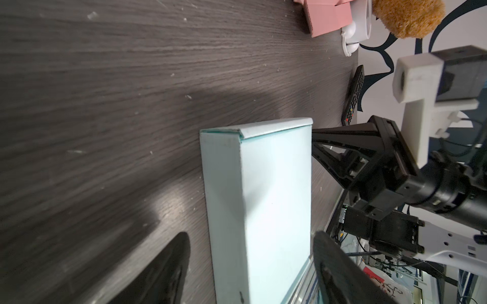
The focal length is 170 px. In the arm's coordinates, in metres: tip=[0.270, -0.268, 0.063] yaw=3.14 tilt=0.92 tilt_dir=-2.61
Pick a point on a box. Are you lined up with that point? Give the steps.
Box: pixel (256, 157)
Going straight down, the gripper lands at: (198, 216)
Error right in the image: about 0.013 m
Error up in the image: about 0.043 m
Image right, in the arm's axes = (cos(yaw), sin(yaw)) = (cos(3.14), sin(3.14)) = (-1.000, 0.002)
Image up, in the arm's axes = (-sin(yaw), cos(yaw)) = (-0.002, -1.000)
Move = error right * image right + error up * image up = 0.013 * (-1.000, 0.002) + 0.043 * (-0.002, -1.000) = (-0.013, -0.043) m
New position = tip + move = (0.270, -0.268) + (-0.013, -0.043) = (0.257, -0.311) m
Length of the move = sqrt((-0.013)^2 + (-0.043)^2) = 0.045 m
Lined up (within 0.02 m)? 0.045 >= 0.02, so no
